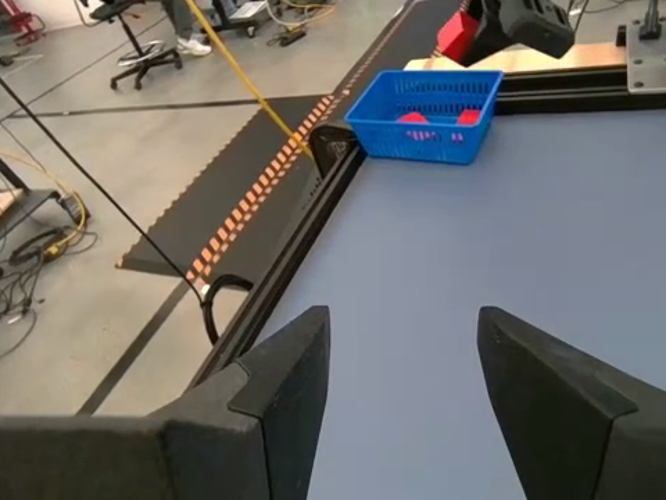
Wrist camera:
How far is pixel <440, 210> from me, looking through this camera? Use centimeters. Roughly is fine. 44
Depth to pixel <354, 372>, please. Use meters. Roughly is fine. 0.34
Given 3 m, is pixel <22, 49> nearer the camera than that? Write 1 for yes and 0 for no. 0
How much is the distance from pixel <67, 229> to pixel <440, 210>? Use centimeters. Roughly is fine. 252
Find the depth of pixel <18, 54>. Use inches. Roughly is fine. 217
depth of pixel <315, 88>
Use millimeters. 2891
